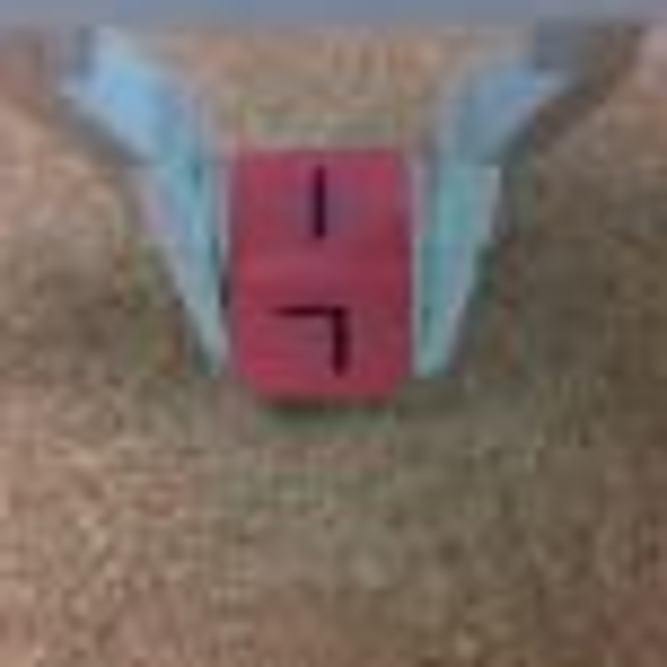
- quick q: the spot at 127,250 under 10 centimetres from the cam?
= No
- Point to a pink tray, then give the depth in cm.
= Not in frame
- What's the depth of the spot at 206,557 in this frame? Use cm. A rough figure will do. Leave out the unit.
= 18
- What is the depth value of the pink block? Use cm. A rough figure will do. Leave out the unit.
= 17
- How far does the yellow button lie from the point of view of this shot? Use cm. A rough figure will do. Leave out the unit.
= No yellow button visible
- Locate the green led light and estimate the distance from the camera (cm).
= Green led light not found
